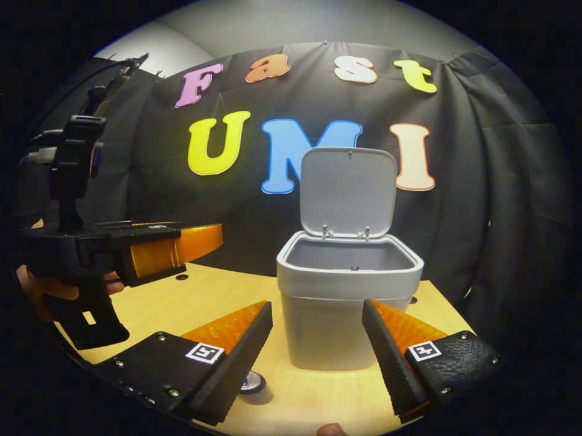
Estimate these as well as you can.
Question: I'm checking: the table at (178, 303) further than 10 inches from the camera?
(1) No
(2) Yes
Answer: (2)

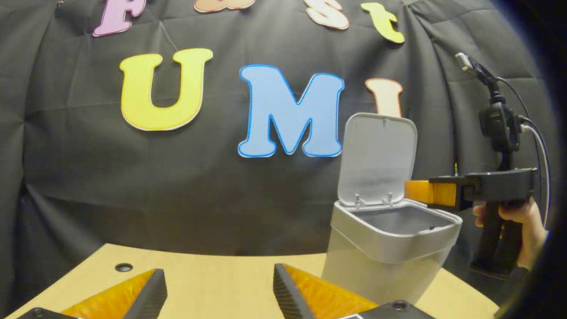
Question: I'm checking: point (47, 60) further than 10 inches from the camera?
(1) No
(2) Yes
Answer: (2)

